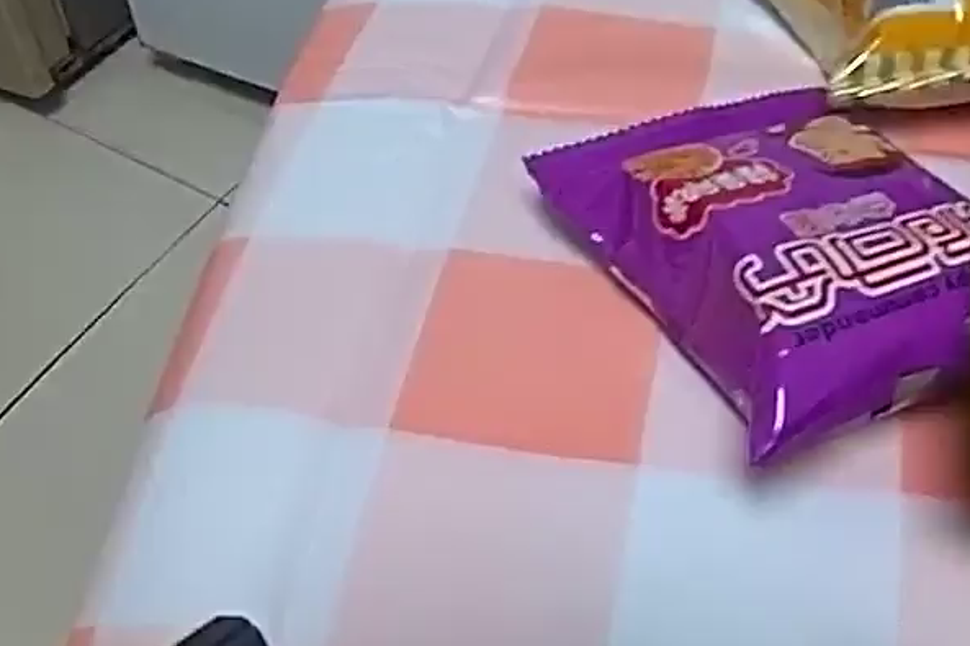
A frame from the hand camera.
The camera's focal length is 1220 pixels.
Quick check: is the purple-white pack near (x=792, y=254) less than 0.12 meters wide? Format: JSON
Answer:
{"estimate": true}
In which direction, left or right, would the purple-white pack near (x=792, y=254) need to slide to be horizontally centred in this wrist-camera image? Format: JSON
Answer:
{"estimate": "left"}
